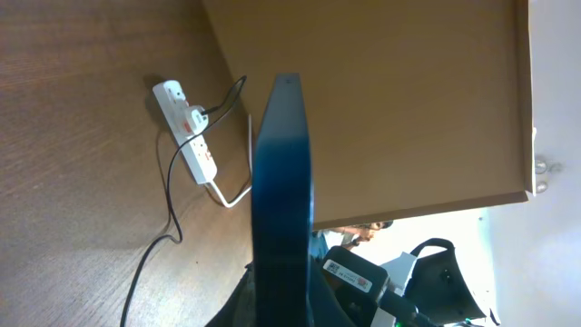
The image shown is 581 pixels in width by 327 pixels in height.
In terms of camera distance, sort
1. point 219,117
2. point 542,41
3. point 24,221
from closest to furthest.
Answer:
point 24,221 → point 219,117 → point 542,41

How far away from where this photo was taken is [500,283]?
267.9cm

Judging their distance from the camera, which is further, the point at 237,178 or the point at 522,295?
the point at 522,295

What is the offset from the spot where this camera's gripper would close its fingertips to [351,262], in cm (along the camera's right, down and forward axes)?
(4.2, 3.3, 10.5)

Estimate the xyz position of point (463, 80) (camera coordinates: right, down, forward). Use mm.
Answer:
(469, -228, 798)

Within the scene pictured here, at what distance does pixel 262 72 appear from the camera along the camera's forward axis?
885 mm

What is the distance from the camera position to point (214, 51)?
2.704 feet

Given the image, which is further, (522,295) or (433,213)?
(522,295)

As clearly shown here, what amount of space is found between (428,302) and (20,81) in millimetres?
466

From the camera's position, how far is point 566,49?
2.109m

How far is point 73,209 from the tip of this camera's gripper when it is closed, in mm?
354

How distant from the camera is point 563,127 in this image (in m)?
2.252

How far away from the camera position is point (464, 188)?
89.6 cm

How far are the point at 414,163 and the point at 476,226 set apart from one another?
229.0cm

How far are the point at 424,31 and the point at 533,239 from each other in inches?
104.74

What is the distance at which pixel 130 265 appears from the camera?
395 millimetres

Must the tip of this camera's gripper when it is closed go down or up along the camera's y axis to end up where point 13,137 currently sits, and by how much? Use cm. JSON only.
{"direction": "up", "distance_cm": 6.1}

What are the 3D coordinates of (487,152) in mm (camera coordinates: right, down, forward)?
(570, -35, 852)

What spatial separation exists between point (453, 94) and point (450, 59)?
0.314 ft

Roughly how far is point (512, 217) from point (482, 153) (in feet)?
7.169

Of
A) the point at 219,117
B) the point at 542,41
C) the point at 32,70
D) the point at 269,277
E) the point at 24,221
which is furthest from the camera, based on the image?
the point at 542,41

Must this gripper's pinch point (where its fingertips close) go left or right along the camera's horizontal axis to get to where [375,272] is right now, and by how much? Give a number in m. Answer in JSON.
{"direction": "right", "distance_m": 0.056}

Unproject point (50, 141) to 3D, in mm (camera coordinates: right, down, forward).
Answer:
(-276, -26, 335)

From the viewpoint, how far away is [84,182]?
14.31 inches

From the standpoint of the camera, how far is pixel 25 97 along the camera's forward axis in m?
0.321

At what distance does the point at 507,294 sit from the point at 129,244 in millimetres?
3372

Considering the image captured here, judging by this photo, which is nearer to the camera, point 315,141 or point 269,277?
point 269,277
